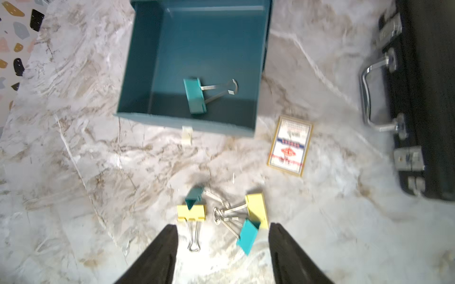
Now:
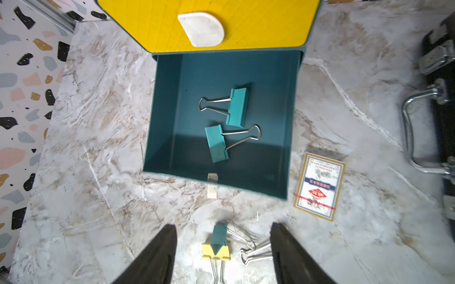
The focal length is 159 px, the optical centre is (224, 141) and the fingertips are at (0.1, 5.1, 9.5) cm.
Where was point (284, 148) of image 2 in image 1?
[257, 100]
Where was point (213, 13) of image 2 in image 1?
out of view
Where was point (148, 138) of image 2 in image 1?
[124, 85]
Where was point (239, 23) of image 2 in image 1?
out of view
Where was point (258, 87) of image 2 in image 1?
[236, 46]
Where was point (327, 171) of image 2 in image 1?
[298, 131]
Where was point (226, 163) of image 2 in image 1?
[203, 115]
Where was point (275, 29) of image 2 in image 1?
out of view
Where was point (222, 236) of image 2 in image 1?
[197, 193]
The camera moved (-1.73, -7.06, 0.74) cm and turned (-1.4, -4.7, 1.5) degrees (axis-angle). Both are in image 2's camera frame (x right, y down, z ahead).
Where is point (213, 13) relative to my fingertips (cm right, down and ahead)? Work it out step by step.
In image 1: out of view, so can't triangulate
Estimated depth ≈ 13.6 cm
Right of the camera ≈ -0.9 cm
Down from the camera ≈ -10.2 cm
From the fingertips = (right, down, depth) - fingertips = (-0.9, -10.2, 13.6) - (0.1, 5.1, 9.5) = (-1.0, -15.3, 4.1) cm
Would closing now pinch that exact spot? no
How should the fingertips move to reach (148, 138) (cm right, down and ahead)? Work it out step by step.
In image 1: (124, 85)
Lens distortion: small
Without the rotation = (124, 85) rotated by (1.4, 4.7, -1.5) degrees = (139, 86)
Disparity in y = 86 - 138 = -52 px
Pixels from centre = 86 - 141 = -55 px
Depth = (focal length * move down - pixels from centre * move ahead) / disparity = (159 * (-7.06) - (-55) * 0.74) / (-52) = (-1122.54 - (-40.7)) / (-52) = -1081.84 / (-52) = 20.8 cm
Right of the camera ≈ -9.8 cm
Down from the camera ≈ -0.3 cm
From the fingertips = (right, down, depth) - fingertips = (-9.8, -0.3, 20.8) - (0.1, 5.1, 9.5) = (-9.9, -5.4, 11.3) cm
Would closing now pinch that exact spot? no
